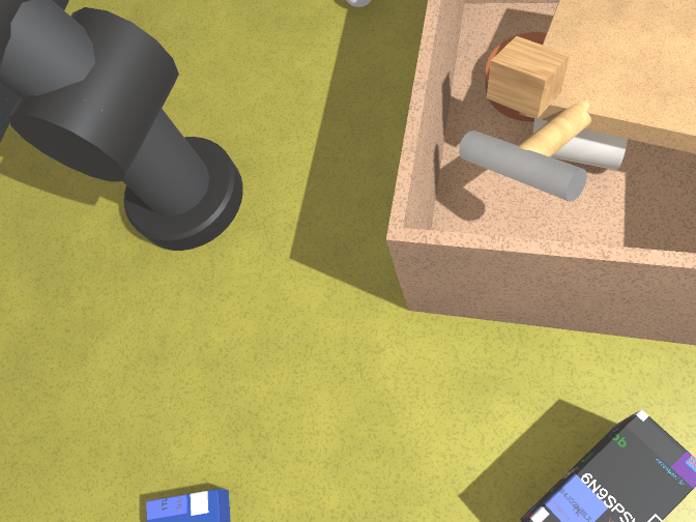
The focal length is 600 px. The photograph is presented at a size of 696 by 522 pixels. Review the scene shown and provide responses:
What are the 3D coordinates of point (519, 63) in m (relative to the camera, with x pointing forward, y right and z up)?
(0.496, 0.142, 0.164)

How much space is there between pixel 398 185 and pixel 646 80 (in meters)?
0.254

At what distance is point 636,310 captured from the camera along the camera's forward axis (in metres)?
0.474

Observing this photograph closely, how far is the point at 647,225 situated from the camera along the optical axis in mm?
573

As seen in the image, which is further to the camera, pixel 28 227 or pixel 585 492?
pixel 28 227

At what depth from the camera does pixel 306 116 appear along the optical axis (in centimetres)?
70.3

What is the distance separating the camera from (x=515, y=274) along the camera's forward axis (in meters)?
0.452

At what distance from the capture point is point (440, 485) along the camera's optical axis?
52.3 cm

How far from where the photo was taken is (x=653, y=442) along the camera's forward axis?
43.2cm

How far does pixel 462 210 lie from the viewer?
0.616 meters

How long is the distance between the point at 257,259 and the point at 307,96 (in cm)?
21.3

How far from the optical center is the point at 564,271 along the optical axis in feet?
1.409

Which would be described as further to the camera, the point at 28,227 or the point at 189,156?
the point at 28,227

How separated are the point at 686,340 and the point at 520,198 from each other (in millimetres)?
198

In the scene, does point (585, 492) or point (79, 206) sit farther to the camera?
point (79, 206)

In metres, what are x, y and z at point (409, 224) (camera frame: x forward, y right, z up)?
(0.466, 0.048, 0.029)

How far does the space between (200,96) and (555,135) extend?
0.445 meters

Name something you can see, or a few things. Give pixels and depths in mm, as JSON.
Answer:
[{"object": "block", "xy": [526, 76], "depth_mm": 489}, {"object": "box", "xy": [624, 477], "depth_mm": 427}]
